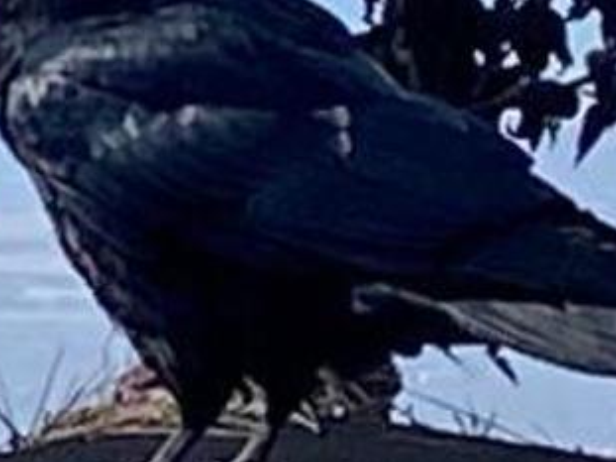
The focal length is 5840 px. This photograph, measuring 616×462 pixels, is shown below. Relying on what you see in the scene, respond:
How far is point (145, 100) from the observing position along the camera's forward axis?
807 cm

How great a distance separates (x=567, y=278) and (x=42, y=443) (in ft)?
7.84

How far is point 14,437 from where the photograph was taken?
11167mm

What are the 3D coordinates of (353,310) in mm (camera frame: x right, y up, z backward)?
(62, -108, -7998)

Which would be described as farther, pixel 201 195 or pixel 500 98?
pixel 500 98

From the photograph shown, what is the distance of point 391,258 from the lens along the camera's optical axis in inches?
309

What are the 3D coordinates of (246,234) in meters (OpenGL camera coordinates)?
(-0.08, -0.01, -7.96)

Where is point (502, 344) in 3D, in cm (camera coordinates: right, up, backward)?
(26, -15, -778)

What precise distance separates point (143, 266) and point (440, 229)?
0.49m

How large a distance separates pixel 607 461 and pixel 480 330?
128cm

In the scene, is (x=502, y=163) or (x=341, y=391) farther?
(x=341, y=391)

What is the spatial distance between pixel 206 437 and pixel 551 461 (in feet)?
2.17

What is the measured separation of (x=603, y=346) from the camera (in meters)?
7.68

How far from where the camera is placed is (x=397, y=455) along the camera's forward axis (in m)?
8.90

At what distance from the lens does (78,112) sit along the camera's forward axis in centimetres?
813

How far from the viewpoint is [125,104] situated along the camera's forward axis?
8073 mm

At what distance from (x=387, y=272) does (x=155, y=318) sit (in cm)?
41

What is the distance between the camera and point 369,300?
7948mm

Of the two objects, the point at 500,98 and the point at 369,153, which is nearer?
the point at 369,153

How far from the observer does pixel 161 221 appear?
315 inches

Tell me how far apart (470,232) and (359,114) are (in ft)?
1.15
